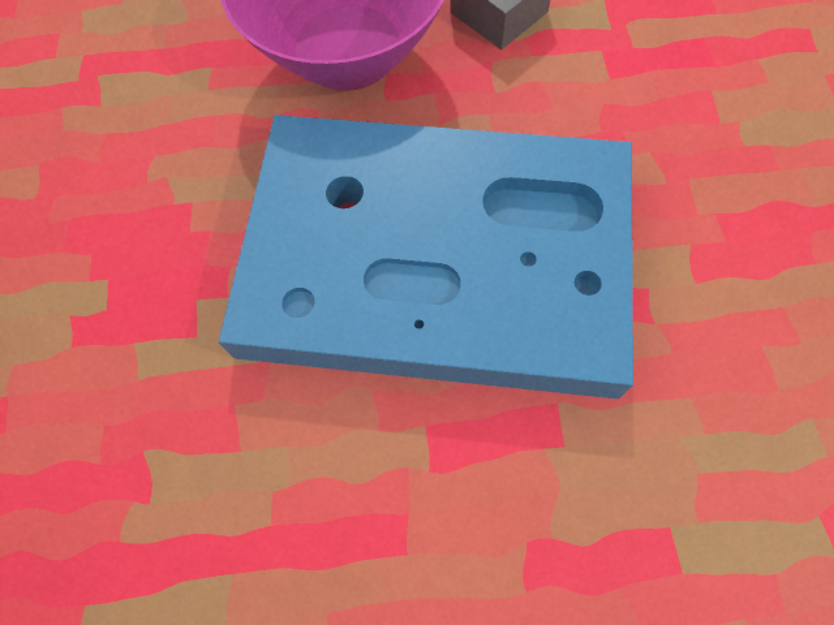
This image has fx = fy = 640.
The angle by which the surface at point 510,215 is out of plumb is 90°.
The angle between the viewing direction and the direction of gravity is 22°.
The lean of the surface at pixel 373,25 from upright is 90°.
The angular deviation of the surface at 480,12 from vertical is 0°.
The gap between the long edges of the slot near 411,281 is 1 inch.
